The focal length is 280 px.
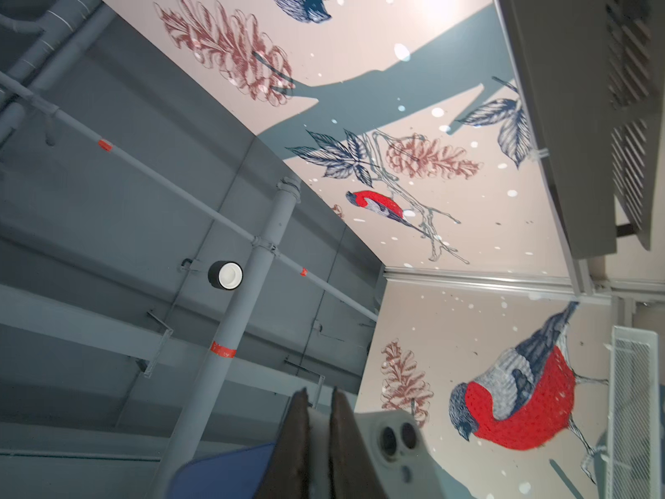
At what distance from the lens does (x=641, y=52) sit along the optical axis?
18.7cm

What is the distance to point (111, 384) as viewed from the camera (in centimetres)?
199.8

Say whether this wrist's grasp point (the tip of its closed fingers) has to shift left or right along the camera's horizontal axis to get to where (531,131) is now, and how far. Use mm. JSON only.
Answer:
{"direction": "right", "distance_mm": 241}

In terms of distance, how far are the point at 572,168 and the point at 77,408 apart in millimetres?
2782

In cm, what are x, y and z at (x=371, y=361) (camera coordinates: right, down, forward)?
(12.7, 34.7, 95.1)

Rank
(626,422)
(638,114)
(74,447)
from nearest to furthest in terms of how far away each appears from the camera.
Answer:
(638,114)
(626,422)
(74,447)

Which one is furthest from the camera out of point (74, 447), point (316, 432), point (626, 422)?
point (74, 447)

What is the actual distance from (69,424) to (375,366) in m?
2.279

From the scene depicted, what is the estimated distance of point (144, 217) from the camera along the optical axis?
2.190 metres

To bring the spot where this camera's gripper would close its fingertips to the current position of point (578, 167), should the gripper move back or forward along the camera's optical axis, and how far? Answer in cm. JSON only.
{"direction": "forward", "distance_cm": 13.4}

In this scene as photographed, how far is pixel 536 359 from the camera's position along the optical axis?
680 millimetres

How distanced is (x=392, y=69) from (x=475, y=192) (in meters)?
0.284

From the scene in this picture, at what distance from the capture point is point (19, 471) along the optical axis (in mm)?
1381

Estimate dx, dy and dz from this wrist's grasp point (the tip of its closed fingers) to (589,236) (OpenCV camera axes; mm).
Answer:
(264, -62, 202)

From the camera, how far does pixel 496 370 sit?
0.719 metres

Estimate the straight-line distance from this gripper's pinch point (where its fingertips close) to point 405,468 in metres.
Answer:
0.114

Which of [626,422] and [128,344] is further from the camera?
[128,344]

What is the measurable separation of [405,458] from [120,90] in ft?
9.206

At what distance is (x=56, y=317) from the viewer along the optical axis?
1.403m

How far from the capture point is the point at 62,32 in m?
1.288

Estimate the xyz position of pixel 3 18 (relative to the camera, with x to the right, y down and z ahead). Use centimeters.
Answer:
(-148.2, -96.8, 117.2)

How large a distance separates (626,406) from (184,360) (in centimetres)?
209.9

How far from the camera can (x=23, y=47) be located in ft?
4.095

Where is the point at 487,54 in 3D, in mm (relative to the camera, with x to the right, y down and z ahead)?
(187, -221, 347)

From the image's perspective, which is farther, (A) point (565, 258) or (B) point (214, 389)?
(B) point (214, 389)

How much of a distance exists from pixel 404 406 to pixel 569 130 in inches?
31.16

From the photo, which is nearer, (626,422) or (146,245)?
(626,422)
